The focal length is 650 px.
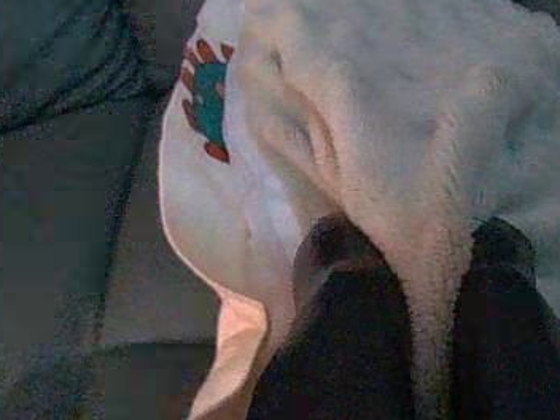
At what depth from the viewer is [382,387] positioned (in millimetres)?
61

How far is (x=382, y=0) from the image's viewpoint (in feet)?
0.495

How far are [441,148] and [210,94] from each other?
71 mm

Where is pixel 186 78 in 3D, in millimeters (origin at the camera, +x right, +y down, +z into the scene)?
(-22, -31, 160)

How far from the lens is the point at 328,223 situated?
0.283 feet

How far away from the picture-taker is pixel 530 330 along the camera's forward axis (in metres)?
0.064

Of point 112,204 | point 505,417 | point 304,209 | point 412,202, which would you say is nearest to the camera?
point 505,417

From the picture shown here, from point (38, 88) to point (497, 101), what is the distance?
0.509 m

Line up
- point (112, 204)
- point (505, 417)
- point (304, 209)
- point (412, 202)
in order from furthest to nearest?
point (112, 204), point (304, 209), point (412, 202), point (505, 417)

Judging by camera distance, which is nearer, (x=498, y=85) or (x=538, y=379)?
(x=538, y=379)

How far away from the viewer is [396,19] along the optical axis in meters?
0.142

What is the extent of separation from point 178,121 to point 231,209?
0.109 feet

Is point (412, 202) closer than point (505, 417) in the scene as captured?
No

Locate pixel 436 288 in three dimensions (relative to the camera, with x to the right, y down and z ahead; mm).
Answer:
(19, 9, 76)

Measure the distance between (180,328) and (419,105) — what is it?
0.257m

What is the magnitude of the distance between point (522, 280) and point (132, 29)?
1.784ft

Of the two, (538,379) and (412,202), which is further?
(412,202)

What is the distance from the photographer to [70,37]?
546mm

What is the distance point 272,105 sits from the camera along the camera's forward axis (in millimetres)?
128

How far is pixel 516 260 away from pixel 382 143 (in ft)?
0.092

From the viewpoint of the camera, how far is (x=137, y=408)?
0.309 m

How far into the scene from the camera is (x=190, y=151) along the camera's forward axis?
0.488ft

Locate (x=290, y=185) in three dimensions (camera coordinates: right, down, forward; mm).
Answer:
(2, -4, 118)
